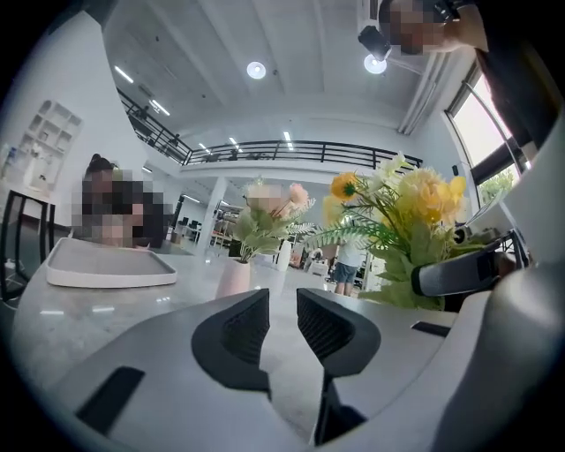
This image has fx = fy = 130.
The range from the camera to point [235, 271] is 20.8 cm.
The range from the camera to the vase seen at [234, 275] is 20.6 cm.
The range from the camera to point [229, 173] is 323.7 cm.
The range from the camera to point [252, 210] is 23.3 cm.
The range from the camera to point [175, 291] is 24.9 cm.
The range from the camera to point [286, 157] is 316.2 cm.
